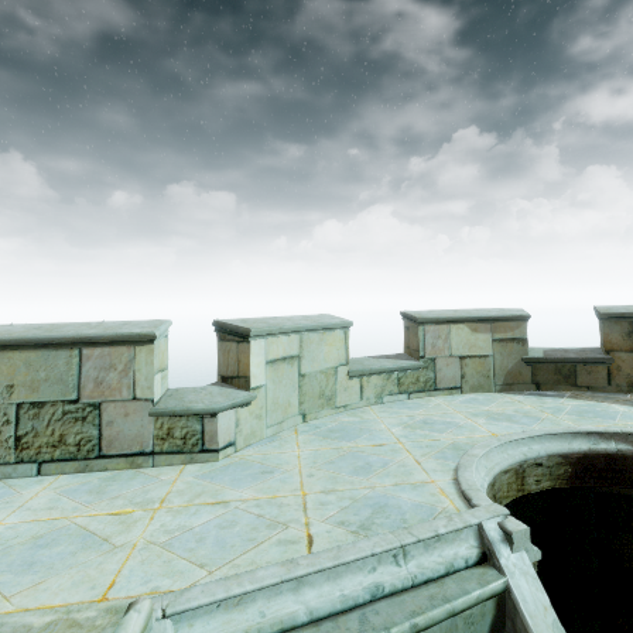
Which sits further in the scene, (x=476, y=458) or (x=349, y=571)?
(x=476, y=458)

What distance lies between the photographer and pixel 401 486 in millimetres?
4285

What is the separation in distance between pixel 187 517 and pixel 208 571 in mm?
877

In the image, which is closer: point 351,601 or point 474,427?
point 351,601

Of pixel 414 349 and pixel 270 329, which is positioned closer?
pixel 270 329

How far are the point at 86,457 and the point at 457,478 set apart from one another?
385 cm

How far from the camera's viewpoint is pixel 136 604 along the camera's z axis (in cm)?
223

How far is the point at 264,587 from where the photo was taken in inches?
111

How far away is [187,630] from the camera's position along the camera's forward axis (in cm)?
267

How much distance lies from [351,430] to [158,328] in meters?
2.81

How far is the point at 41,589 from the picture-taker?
10.3 ft

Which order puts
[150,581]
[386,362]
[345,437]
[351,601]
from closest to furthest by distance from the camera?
[351,601], [150,581], [345,437], [386,362]

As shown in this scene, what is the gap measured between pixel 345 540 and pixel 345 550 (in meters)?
0.34

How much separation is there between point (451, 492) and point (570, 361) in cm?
518

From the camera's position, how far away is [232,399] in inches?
216

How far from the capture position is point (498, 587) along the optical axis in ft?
9.92

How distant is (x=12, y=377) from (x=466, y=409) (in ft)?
19.5

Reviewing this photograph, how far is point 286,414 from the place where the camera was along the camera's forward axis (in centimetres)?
646

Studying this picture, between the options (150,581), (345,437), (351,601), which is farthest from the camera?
(345,437)

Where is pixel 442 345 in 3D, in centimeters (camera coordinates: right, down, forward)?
(233, 54, 813)

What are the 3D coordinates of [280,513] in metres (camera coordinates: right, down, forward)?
(-0.27, 1.62, 3.92)

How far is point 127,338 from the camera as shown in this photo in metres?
5.14

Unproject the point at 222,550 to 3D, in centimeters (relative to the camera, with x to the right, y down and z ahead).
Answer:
(-64, 164, 342)
